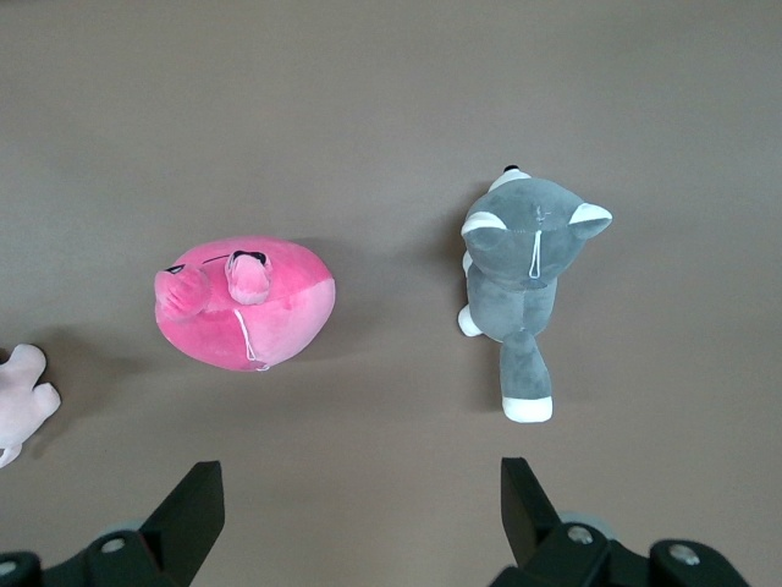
How would you describe where the pink toy at column 242, row 305 is, relative to the fingers, on all three gripper axes? Answer in cm. -> Looks like 12.8 centimetres left, 1.8 centimetres up and 28.2 centimetres forward.
